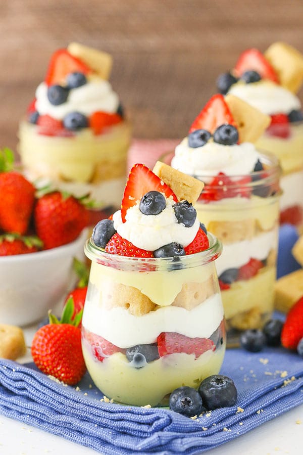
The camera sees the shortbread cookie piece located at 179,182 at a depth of 53.9 cm.
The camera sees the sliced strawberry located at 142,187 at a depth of 53.0 cm.
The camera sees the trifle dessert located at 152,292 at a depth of 51.7 cm.
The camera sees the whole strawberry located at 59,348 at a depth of 56.3 cm.
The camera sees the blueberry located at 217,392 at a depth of 52.6 cm.
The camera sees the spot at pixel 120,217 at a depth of 53.3 cm.
